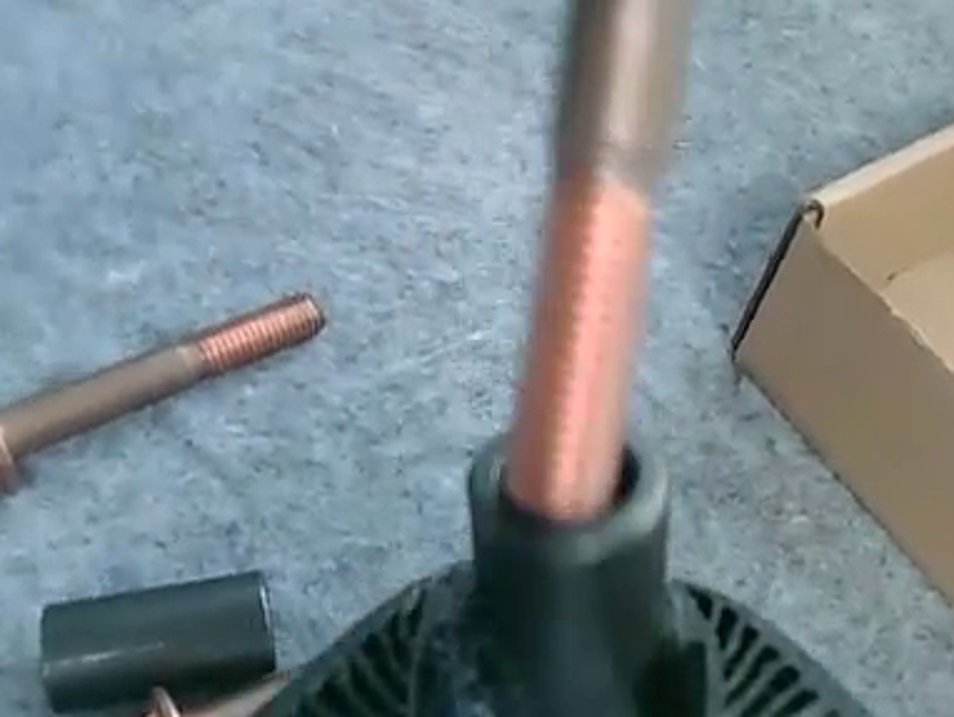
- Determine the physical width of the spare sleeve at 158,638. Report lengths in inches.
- roughly 0.6in
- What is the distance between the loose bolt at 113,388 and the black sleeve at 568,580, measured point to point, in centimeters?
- ~14.6cm
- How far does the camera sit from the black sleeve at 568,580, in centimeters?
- Its depth is about 9.7cm.
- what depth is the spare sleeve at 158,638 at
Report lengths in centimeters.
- About 18.1cm from the camera.
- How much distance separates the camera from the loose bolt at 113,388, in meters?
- Depth: 0.209m.
